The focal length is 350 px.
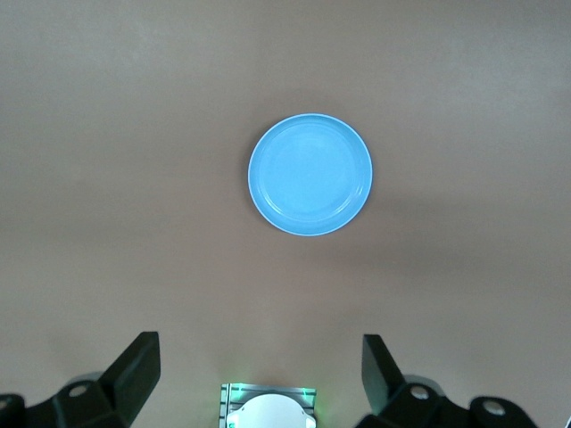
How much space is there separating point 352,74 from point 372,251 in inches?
11.88

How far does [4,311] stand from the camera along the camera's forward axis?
636 millimetres

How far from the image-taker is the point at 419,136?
0.562m

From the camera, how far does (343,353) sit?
685 mm

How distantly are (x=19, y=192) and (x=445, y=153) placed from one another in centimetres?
71.4

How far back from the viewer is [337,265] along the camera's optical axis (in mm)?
627

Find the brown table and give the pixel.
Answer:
[107,134]

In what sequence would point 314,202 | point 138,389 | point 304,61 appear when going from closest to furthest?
point 138,389, point 304,61, point 314,202

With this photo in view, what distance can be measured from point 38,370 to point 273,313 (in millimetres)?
482

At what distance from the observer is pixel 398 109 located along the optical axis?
0.548 metres

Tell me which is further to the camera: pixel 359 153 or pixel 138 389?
pixel 359 153

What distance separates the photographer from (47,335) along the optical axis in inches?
25.76

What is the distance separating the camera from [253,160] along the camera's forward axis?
553 millimetres

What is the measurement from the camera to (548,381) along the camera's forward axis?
71.6 cm

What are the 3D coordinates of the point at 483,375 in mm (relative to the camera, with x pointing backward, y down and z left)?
(-709, 333, -405)

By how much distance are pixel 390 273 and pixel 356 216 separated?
131 mm

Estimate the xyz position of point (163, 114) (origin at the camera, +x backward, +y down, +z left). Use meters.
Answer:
(-0.541, -0.159, 0.195)

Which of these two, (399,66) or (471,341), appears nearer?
(399,66)
